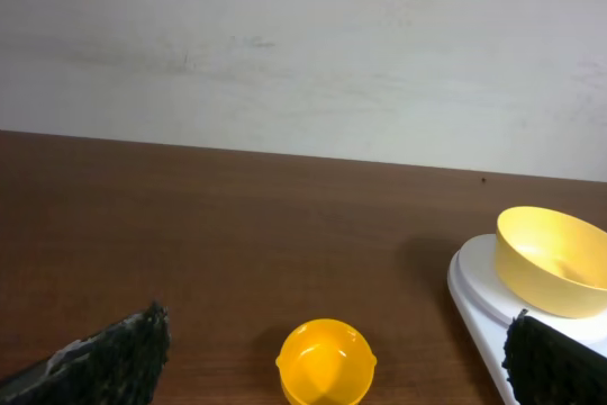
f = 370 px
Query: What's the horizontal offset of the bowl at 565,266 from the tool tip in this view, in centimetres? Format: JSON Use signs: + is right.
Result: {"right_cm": 22.3}
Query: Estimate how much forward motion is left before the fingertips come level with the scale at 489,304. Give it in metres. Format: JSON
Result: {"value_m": 0.174}
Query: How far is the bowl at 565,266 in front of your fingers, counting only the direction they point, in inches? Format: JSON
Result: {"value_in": 9.0}
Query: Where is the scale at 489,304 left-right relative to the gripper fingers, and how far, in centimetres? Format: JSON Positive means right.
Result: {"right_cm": 12.7}
